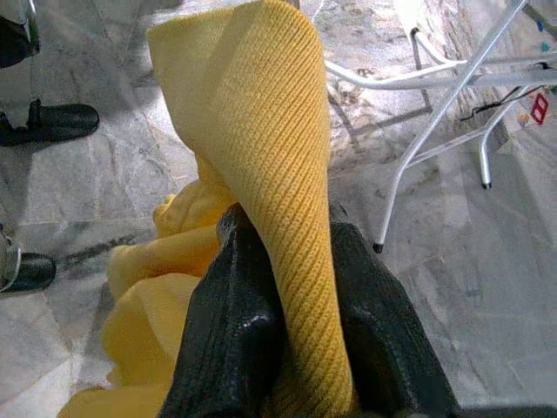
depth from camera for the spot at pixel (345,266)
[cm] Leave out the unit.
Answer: 6.2
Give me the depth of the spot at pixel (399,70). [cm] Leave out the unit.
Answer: 115.7
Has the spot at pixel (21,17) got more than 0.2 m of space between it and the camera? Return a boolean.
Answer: true
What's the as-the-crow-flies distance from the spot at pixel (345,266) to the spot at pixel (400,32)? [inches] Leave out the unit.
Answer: 52.9
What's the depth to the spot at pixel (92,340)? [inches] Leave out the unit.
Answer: 27.0
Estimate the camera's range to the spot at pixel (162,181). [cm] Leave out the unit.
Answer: 78.8
